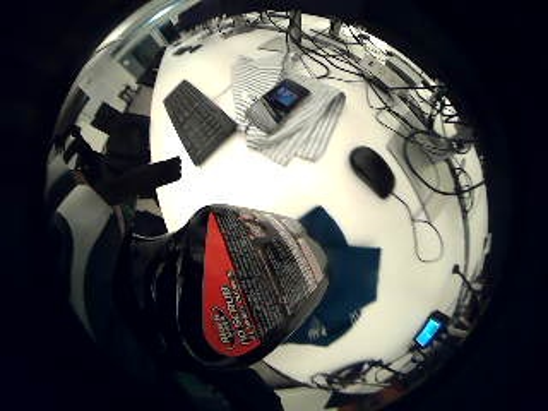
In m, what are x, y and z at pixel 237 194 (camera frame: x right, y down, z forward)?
(-0.088, -0.008, 0.272)

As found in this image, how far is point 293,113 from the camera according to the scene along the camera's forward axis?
259mm

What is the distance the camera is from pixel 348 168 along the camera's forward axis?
240 millimetres

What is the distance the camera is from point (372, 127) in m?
0.240

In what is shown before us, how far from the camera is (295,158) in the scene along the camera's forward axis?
0.859 feet

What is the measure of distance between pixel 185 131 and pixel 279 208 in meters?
0.347

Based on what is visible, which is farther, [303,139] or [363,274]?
[303,139]

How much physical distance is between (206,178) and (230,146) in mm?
99

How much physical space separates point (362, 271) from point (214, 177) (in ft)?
1.204

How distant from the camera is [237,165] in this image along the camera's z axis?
282mm

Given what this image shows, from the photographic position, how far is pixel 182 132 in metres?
0.296

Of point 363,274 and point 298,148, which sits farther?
point 298,148

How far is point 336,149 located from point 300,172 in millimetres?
92

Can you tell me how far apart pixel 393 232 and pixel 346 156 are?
0.187 meters

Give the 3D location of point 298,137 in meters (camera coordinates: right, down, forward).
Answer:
(0.045, -0.130, 0.262)

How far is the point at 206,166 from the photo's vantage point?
295 mm

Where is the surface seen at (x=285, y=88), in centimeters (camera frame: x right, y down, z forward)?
(1.7, -27.4, 25.9)

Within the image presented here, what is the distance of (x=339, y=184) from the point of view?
23.8 centimetres

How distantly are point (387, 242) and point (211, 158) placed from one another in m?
0.446

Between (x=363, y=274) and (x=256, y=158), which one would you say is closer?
(x=363, y=274)

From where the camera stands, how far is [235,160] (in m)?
0.284
